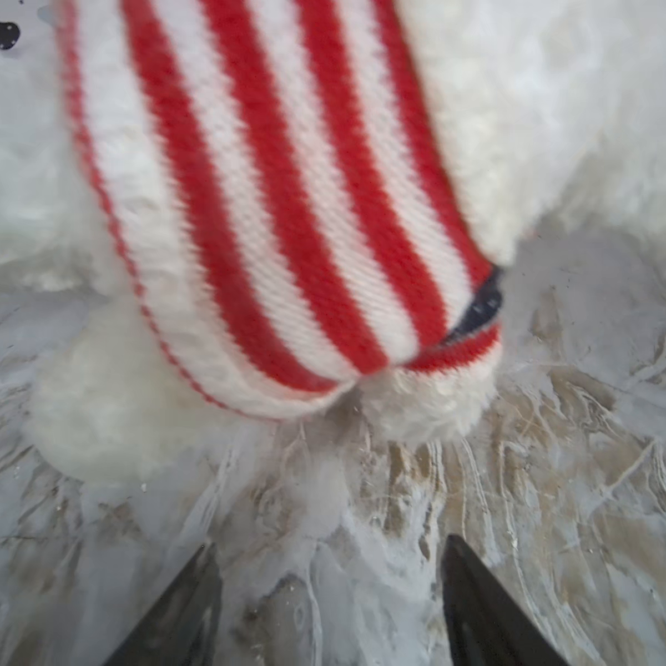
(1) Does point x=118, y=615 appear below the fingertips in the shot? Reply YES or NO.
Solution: YES.
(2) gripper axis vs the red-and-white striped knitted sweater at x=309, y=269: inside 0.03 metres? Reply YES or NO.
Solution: NO
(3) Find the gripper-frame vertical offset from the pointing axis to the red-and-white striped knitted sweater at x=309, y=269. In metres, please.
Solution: It's 0.066 metres up in the gripper's frame.
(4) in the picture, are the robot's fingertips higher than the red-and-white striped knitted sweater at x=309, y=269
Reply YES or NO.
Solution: NO.
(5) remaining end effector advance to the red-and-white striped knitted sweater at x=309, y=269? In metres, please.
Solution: I'd say 0.019 metres.
